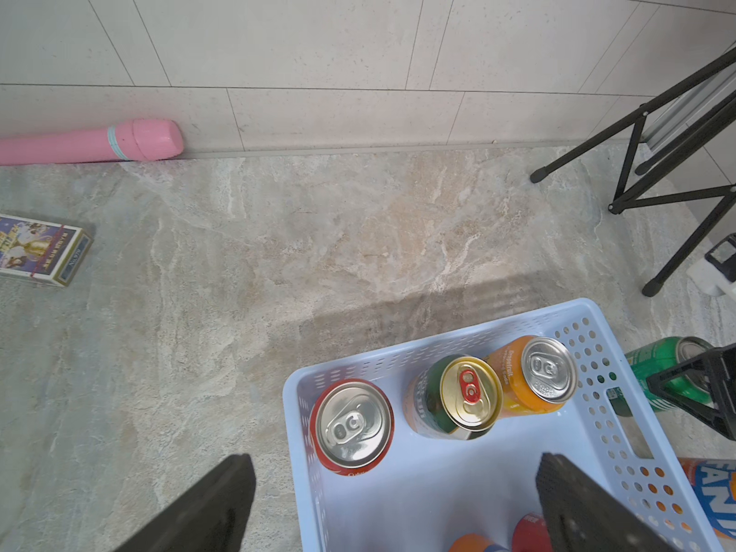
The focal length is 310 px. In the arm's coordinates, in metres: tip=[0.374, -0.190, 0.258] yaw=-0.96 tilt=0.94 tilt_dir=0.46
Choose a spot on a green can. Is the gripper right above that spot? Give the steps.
Green can: at (656, 357)
Going straight down, the gripper lands at: (358, 458)
Offset right in the picture ≈ 0.290 m
Offset up in the picture ≈ 0.081 m
Picture right, in the arm's axes = (cos(yaw), sin(yaw)) = (cos(-0.96), sin(-0.96)) = (0.574, -0.819)
Picture up, in the arm's axes = (-sin(yaw), cos(yaw)) = (0.819, 0.574)
Move = offset right × picture right + offset up × picture up = 0.290 × (0.574, -0.819) + 0.081 × (0.819, 0.574) = (0.233, -0.191) m
Target = tip + move = (0.374, -0.190) + (0.233, -0.191) = (0.607, -0.381) m
Distance to move = √(0.233² + (-0.191)²) = 0.301 m
Lined up (within 0.02 m)? 0.301 ≥ 0.02, so no
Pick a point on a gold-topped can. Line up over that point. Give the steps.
Gold-topped can: at (454, 395)
Going straight down, the gripper lands at: (358, 458)
Offset right in the picture ≈ 0.071 m
Offset up in the picture ≈ 0.040 m
Picture right, in the arm's axes = (cos(yaw), sin(yaw)) = (cos(-0.96), sin(-0.96)) = (0.574, -0.819)
Picture up, in the arm's axes = (-sin(yaw), cos(yaw)) = (0.819, 0.574)
Move = offset right × picture right + offset up × picture up = 0.071 × (0.574, -0.819) + 0.040 × (0.819, 0.574) = (0.074, -0.035) m
Target = tip + move = (0.374, -0.190) + (0.074, -0.035) = (0.448, -0.225) m
Distance to move = √(0.074² + (-0.035)²) = 0.082 m
Lined up before moving (within 0.02 m)? 0.082 ≥ 0.02, so no
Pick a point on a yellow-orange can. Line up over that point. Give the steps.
Yellow-orange can: at (534, 365)
Going straight down, the gripper lands at: (358, 458)
Offset right in the picture ≈ 0.142 m
Offset up in the picture ≈ 0.064 m
Picture right, in the arm's axes = (cos(yaw), sin(yaw)) = (cos(-0.96), sin(-0.96)) = (0.574, -0.819)
Picture up, in the arm's axes = (-sin(yaw), cos(yaw)) = (0.819, 0.574)
Move = offset right × picture right + offset up × picture up = 0.142 × (0.574, -0.819) + 0.064 × (0.819, 0.574) = (0.134, -0.080) m
Target = tip + move = (0.374, -0.190) + (0.134, -0.080) = (0.508, -0.270) m
Distance to move = √(0.134² + (-0.080)²) = 0.156 m
Lined up before moving (within 0.02 m)? 0.156 ≥ 0.02, so no
